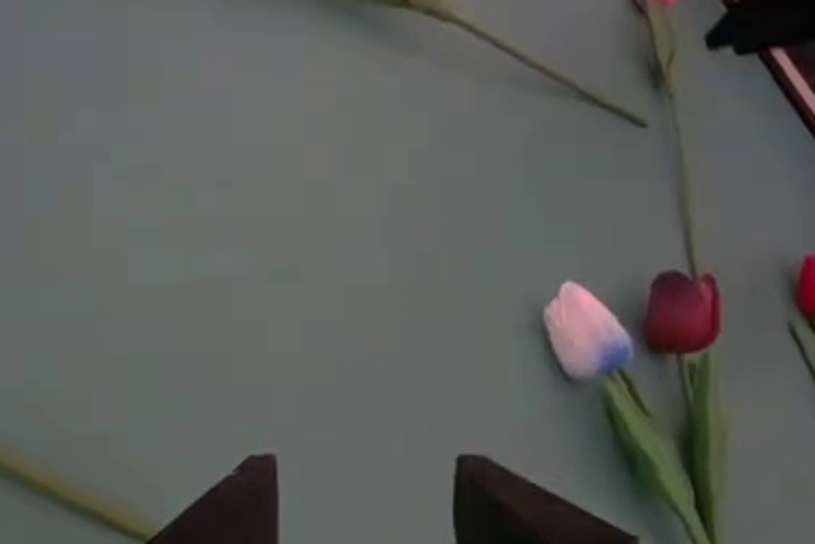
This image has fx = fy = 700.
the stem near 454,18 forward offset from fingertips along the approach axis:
0.36 m
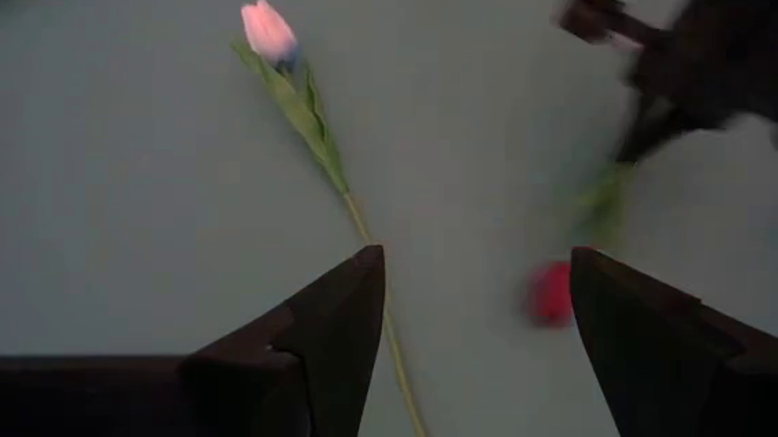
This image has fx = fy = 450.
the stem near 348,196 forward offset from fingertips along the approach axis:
0.19 m
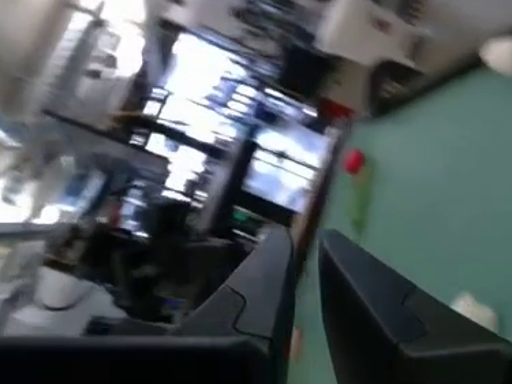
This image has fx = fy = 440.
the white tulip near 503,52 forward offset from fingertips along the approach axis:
0.33 m
